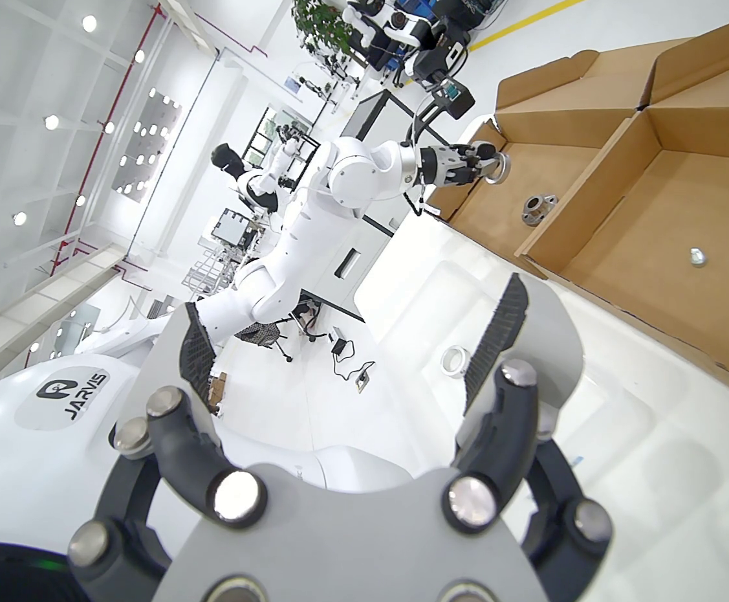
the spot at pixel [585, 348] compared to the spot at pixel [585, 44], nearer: the spot at pixel [585, 348]
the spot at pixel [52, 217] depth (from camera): 4.07 m
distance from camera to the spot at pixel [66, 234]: 4.43 m
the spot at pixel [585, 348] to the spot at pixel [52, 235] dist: 6.32 m
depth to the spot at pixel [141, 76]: 3.88 m
